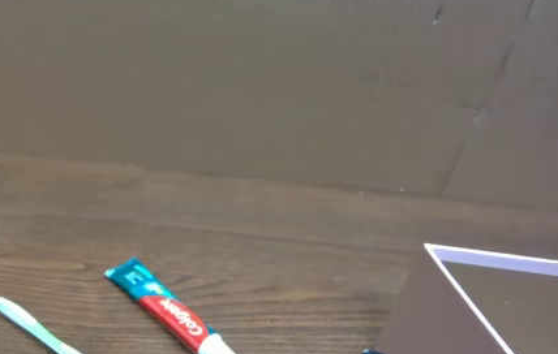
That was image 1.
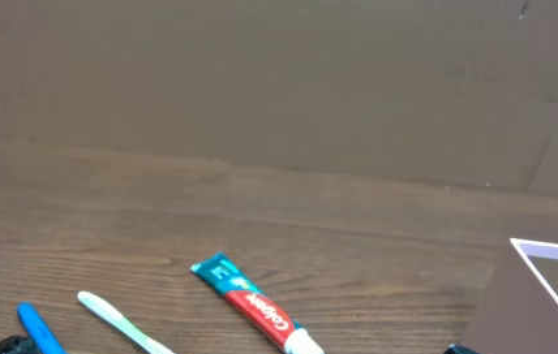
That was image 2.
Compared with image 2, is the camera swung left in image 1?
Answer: no
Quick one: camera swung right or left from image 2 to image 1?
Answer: right
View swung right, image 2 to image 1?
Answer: yes
